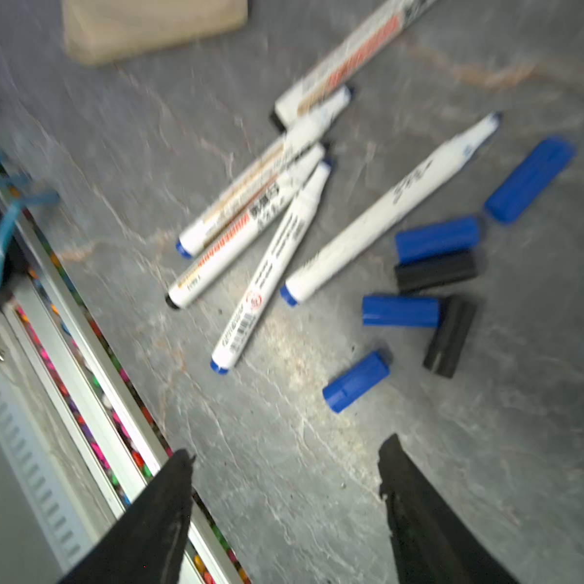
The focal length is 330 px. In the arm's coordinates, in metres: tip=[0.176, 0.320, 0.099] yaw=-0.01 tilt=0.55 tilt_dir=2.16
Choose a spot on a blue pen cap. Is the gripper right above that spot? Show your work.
Blue pen cap: at (387, 311)
Where the gripper would land: (333, 384)
Gap right in the picture ≈ 0.027 m
Gap up in the picture ≈ 0.035 m
Picture right, in the arm's axes = (cos(yaw), sin(yaw)) = (cos(-0.01), sin(-0.01)) = (1.000, -0.010)
Picture up, in the arm's axes = (-sin(yaw), cos(yaw)) = (0.010, 1.000)
Move = gap right × picture right + gap up × picture up = 0.027 × (1.000, -0.010) + 0.035 × (0.010, 1.000) = (0.027, 0.035) m
Goal = tip + move = (0.176, 0.320) + (0.027, 0.035) = (0.203, 0.355) m
Distance to move = √(0.027² + 0.035²) = 0.044 m
Lined up (within 0.02 m)? 0.044 ≥ 0.02, so no
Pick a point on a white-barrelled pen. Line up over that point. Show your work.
White-barrelled pen: at (446, 161)
Where the gripper would land: (333, 384)
Gap right in the picture ≈ 0.051 m
Gap up in the picture ≈ 0.099 m
Picture right, in the arm's axes = (cos(yaw), sin(yaw)) = (cos(-0.01), sin(-0.01)) = (1.000, -0.010)
Picture up, in the arm's axes = (-sin(yaw), cos(yaw)) = (0.010, 1.000)
Move = gap right × picture right + gap up × picture up = 0.051 × (1.000, -0.010) + 0.099 × (0.010, 1.000) = (0.052, 0.098) m
Goal = tip + move = (0.176, 0.320) + (0.052, 0.098) = (0.228, 0.418) m
Distance to move = √(0.052² + 0.098²) = 0.111 m
Lined up before the move (within 0.02 m)? 0.111 ≥ 0.02, so no
